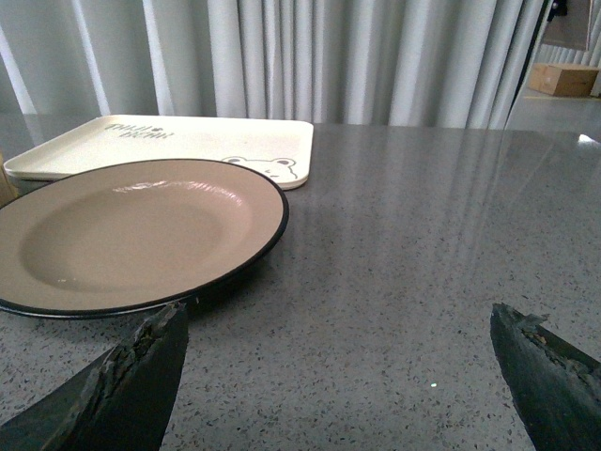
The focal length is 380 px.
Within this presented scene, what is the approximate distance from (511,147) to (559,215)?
0.244 metres

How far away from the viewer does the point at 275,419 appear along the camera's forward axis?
19.6 cm

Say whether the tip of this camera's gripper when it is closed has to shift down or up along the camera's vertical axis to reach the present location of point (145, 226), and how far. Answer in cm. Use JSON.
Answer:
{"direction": "up", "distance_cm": 2.5}

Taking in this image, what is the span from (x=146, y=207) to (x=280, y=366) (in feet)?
0.700

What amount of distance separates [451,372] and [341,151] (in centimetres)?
41.1

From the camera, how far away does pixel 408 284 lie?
0.296m

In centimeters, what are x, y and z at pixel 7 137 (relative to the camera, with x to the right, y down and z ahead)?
(-49.2, -15.5, 61.9)

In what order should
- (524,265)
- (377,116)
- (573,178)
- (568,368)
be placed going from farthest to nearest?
1. (377,116)
2. (573,178)
3. (524,265)
4. (568,368)

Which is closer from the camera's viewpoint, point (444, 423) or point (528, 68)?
point (444, 423)

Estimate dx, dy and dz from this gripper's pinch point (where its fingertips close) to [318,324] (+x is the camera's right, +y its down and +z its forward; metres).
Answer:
(0.004, 0.042, 0.155)

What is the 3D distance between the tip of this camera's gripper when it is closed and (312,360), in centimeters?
14.1

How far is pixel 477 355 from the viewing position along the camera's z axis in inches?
9.25

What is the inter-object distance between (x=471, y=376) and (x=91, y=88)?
840 millimetres

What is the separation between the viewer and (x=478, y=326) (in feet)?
0.844

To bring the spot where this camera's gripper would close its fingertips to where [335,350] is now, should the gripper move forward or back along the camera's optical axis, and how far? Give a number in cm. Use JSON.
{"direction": "forward", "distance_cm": 13.6}

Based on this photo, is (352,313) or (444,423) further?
(352,313)

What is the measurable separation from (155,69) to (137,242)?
1.609 feet

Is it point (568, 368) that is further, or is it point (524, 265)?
point (524, 265)

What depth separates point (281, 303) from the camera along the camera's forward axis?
0.896 feet

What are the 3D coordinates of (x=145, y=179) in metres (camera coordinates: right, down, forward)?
(-0.154, -0.049, 0.367)

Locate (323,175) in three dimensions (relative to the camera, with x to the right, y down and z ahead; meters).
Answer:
(0.029, -0.072, 0.492)

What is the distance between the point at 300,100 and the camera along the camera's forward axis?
70.3cm

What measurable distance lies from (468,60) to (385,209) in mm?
421

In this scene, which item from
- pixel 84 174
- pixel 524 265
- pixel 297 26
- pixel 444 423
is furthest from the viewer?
pixel 297 26

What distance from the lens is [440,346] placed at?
0.241 metres

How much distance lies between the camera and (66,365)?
0.731ft

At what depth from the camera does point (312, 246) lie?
1.122 feet
